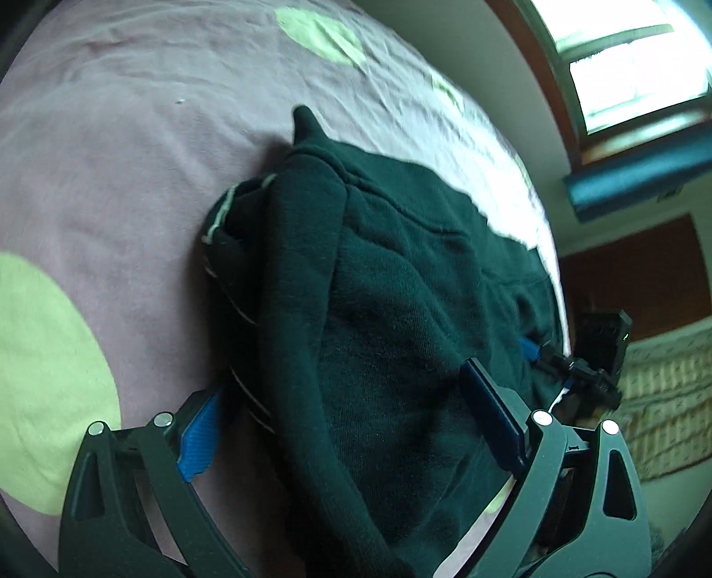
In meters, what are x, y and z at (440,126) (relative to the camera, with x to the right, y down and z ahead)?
(0.110, -0.210, 0.293)

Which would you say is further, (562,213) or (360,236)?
(562,213)

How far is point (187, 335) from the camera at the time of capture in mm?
88

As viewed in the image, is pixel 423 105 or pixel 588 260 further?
pixel 588 260

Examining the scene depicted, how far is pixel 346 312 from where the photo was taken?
0.318 ft

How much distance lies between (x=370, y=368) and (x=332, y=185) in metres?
0.070

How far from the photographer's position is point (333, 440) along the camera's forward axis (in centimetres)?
8.6

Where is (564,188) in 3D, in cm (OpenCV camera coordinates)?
(106.3, -51.3, 101.3)

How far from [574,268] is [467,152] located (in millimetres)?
2308

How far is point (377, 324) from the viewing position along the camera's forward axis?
0.102 metres

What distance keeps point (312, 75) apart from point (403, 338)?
0.659ft

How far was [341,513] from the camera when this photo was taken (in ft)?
0.202

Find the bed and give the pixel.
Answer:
[111,186]

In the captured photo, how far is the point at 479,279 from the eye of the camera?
0.153 m

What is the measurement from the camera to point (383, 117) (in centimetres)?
21.2

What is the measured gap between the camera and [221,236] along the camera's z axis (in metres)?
0.091

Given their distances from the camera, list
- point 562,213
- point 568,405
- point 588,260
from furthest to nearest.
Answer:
1. point 588,260
2. point 562,213
3. point 568,405

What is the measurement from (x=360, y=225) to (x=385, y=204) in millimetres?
21
